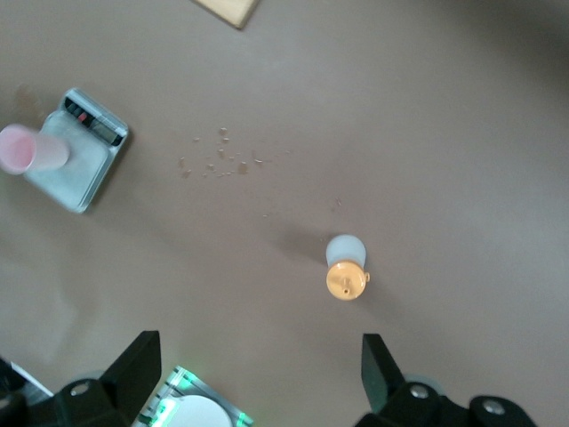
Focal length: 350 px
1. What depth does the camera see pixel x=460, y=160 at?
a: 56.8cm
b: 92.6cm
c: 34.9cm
a: 56.8cm
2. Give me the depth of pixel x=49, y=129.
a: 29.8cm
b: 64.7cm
b: 64.7cm
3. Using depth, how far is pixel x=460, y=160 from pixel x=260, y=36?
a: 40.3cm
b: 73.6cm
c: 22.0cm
a: 40.3cm
